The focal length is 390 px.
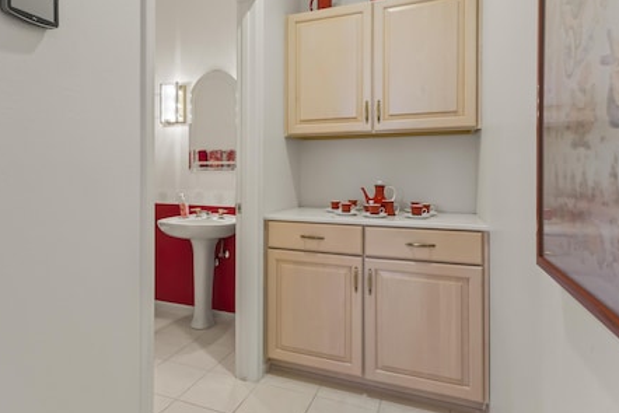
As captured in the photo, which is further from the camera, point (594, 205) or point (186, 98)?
point (186, 98)

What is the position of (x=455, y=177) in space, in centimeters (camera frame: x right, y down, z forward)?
(89, -19, 251)

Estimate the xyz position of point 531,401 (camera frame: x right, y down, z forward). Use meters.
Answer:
(0.57, 0.50, 1.11)

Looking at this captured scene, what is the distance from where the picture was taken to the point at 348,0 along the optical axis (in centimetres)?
264

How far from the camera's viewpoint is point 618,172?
1.74 ft

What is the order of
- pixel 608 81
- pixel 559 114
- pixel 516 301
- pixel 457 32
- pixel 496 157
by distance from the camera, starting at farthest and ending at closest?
pixel 457 32 > pixel 496 157 > pixel 516 301 > pixel 559 114 > pixel 608 81

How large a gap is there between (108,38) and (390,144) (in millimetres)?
1905

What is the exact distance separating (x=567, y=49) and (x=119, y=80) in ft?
3.67

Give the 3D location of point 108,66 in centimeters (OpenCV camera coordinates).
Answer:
(-60, -42, 108)

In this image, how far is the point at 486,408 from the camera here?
2.02 metres

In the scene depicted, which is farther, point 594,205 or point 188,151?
point 188,151

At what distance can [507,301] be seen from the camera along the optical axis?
1469 mm

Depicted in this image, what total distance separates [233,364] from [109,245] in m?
1.53

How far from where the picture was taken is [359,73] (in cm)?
235

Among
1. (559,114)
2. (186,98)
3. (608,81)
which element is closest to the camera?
(608,81)

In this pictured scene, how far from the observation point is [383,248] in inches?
82.2

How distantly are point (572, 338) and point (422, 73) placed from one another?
5.88 feet

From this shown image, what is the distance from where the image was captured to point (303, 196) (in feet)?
9.28

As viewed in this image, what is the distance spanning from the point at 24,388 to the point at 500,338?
1.60m

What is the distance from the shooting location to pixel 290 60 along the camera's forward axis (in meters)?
2.46

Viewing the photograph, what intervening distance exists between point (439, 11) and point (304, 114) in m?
0.94

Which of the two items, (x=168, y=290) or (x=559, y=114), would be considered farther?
(x=168, y=290)

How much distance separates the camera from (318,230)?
2177 millimetres
